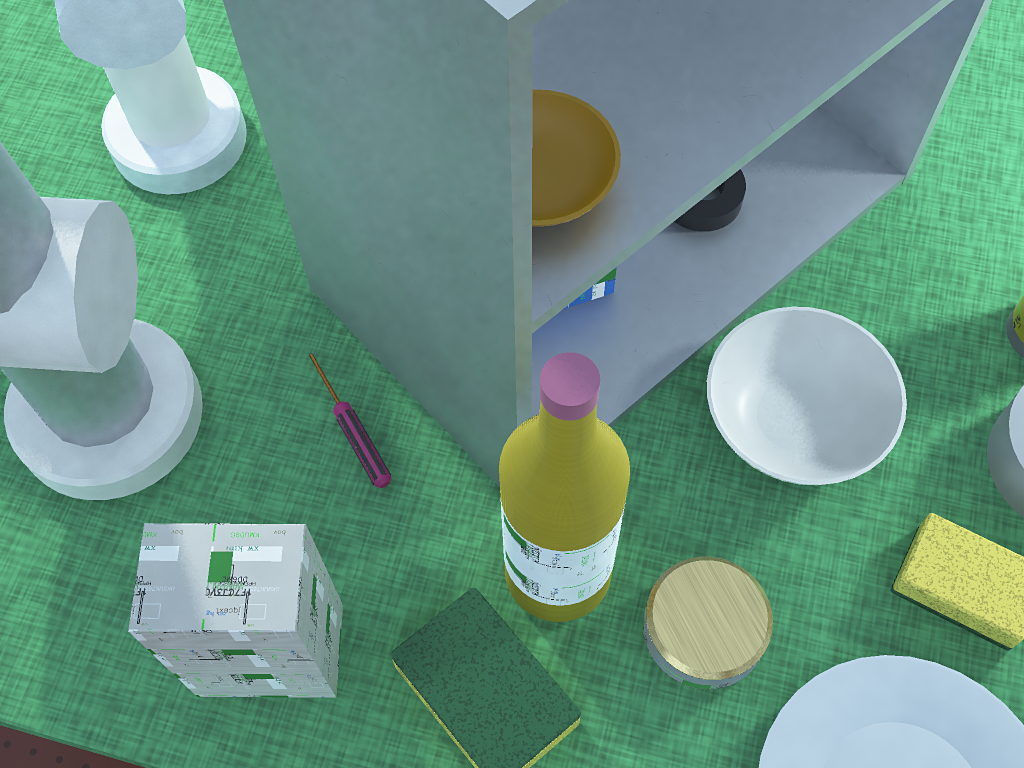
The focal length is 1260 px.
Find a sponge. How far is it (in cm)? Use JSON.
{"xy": [965, 581], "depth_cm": 85.6}
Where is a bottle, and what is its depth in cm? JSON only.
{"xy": [562, 496], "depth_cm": 69.4}
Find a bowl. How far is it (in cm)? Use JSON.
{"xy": [806, 395], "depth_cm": 94.9}
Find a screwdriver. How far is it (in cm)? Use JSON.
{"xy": [358, 437], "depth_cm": 92.7}
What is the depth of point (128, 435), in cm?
90.7
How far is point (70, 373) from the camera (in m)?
0.812
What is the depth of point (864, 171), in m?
1.030
